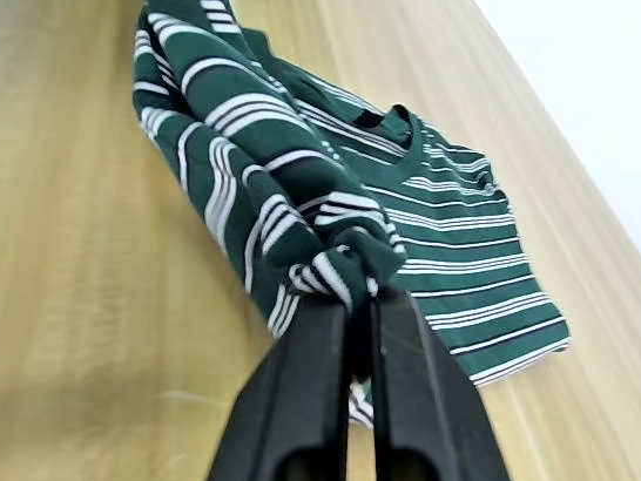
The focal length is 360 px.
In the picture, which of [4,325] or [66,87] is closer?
[4,325]

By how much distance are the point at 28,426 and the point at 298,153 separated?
131 mm

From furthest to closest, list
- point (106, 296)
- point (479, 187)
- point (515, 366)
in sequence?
point (479, 187) > point (515, 366) > point (106, 296)

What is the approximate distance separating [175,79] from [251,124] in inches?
2.32

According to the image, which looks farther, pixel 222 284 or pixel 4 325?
pixel 222 284

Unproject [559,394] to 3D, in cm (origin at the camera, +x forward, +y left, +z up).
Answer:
(26.5, -18.2, -11.8)

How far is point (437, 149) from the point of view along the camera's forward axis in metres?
0.327

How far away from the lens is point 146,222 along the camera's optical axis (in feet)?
0.562

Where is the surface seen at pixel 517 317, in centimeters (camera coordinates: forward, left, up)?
(26.4, -14.7, -5.8)

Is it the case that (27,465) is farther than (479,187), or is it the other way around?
(479,187)

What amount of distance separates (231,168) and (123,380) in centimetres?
9.2

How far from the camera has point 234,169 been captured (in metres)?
0.135

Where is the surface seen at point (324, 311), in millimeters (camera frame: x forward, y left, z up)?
(73, -1, -15)

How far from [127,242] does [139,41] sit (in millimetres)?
108

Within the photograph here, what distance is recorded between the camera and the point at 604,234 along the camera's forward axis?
19.74 inches

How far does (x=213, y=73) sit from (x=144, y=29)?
0.215 feet

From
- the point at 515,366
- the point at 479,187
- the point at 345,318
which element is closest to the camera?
the point at 345,318

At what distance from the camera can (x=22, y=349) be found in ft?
0.410

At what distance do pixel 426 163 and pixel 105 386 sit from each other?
0.273 meters

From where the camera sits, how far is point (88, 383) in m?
0.129

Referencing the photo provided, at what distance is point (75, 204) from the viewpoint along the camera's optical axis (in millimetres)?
161

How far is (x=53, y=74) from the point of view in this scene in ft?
0.626

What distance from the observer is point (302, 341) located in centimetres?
6.6
